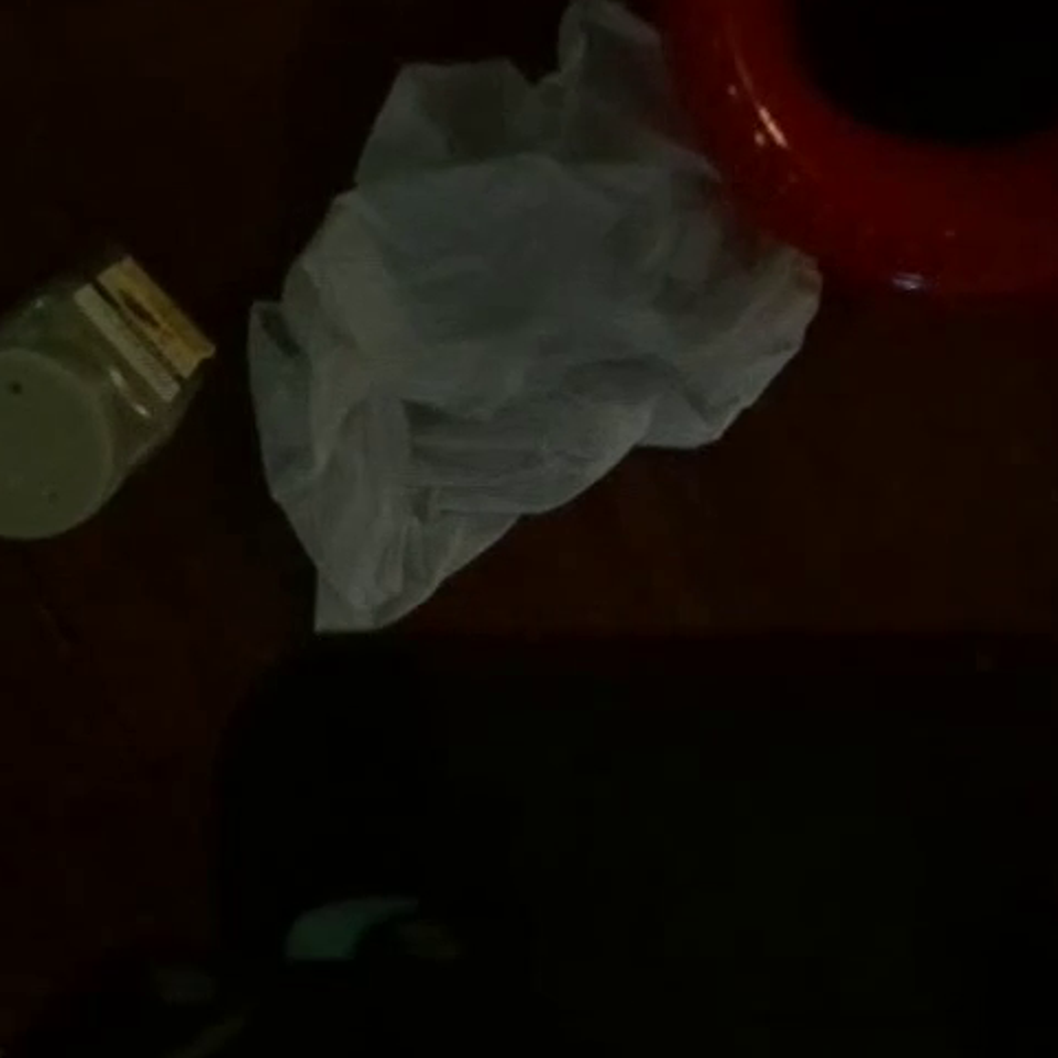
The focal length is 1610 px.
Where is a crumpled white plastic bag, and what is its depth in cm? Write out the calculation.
Location: (515, 320)
Edges: (376, 118), (589, 490)
Apparent size = sqrt((589 - 376)**2 + (490 - 118)**2) = 429 px
Actual size ~ 10.8 cm
Distance = focal length * actual size / apparent size = 1610 * 10.8 / 429 = 40.5 cm
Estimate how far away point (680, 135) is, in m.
0.389
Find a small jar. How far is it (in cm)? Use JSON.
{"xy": [20, 441], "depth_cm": 32.8}
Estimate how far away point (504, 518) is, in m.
0.433
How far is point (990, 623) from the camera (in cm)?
44.8
